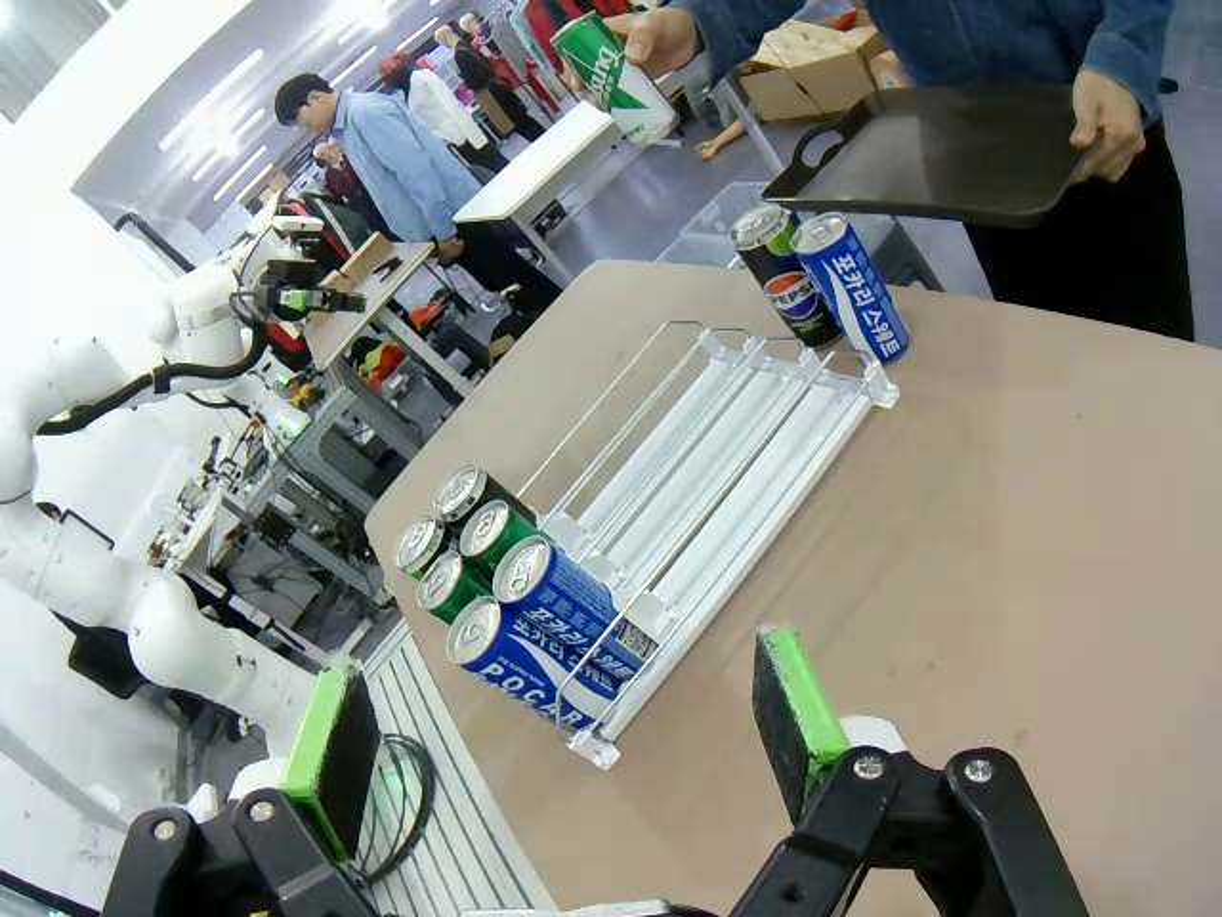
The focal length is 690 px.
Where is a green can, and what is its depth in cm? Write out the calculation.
Location: (499, 526)
Opposite edges: (468, 562), (518, 512)
Apparent span = sqrt((518 - 468)^2 + (562 - 512)^2) = 71 px
Actual span: about 5.4 cm
Depth = focal length * actual span / apparent span = 690 * 5.4 / 71 = 52.5 cm
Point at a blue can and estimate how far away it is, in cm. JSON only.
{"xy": [493, 644], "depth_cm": 43.7}
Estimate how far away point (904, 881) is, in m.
0.31
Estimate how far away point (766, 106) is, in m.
3.01
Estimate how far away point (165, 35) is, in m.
2.96
